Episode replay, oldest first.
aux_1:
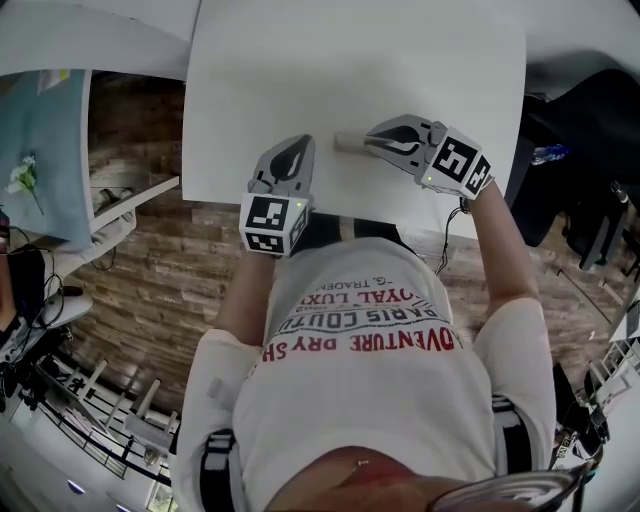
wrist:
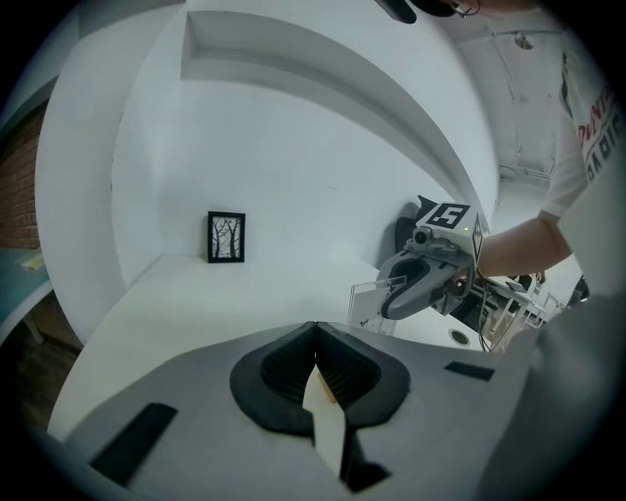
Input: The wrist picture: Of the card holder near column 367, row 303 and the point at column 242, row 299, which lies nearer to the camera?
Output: The card holder near column 367, row 303, I think.
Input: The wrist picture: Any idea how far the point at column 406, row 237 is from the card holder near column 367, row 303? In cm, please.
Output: 71 cm or so.
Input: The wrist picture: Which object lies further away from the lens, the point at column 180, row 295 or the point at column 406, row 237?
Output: That would be the point at column 406, row 237.
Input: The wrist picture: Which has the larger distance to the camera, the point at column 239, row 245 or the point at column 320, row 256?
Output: That's the point at column 320, row 256.
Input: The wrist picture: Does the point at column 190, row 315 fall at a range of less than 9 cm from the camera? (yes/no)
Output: no
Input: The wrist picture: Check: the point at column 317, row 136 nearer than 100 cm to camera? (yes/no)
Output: yes
